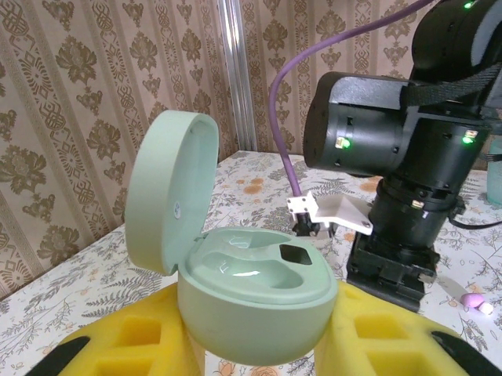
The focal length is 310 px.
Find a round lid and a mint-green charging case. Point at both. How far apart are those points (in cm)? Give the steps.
Round lid: pixel (171, 183), depth: about 7.1 cm
Mint-green charging case: pixel (256, 289), depth: about 7.0 cm
Difference in the image plane: about 3.1 cm
Depth difference = 7.1 - 7.0 = 0.1 cm
Straight-line distance = sqrt(difference in the image plane^2 + depth difference^2) = sqrt(3.1^2 + 0.1^2) = 3.1 cm
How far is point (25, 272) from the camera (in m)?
0.47
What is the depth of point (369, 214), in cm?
26.8
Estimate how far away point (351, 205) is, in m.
0.29
